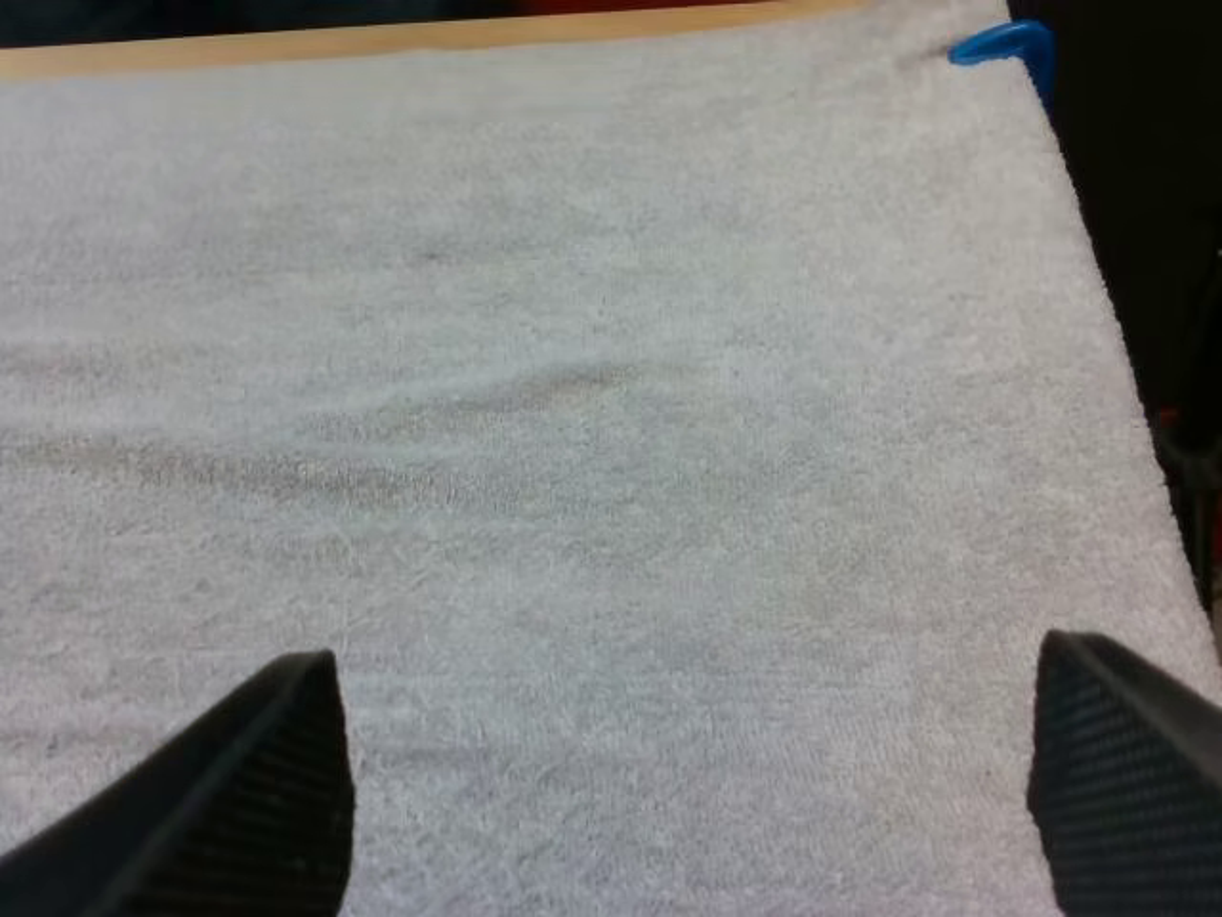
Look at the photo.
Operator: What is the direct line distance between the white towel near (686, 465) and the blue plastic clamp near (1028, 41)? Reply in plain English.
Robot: The direct distance between the white towel near (686, 465) and the blue plastic clamp near (1028, 41) works out to 12.8 in.
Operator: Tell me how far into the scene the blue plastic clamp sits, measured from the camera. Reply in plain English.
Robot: In this image, the depth of the blue plastic clamp is roughly 23.3 in.
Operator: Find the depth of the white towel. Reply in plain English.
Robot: From where the picture was taken, the white towel is about 16.8 in away.
